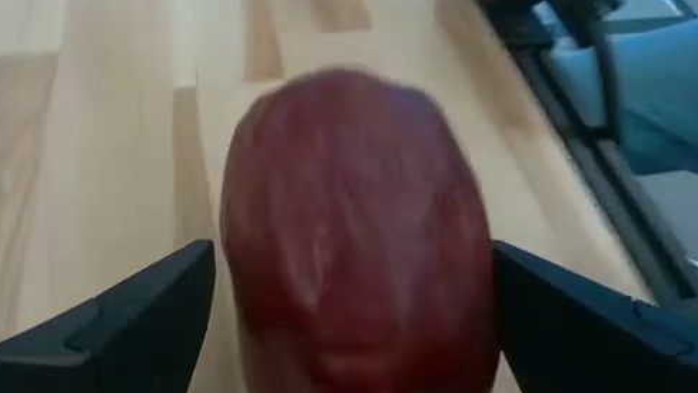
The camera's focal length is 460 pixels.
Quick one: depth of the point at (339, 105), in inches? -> 3.8 in
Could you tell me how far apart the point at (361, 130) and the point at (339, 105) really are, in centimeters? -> 0.8 cm
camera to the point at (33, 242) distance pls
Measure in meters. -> 0.132 m
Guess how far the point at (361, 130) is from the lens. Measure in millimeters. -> 95 mm
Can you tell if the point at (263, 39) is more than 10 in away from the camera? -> no
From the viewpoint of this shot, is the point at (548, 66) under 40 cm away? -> yes
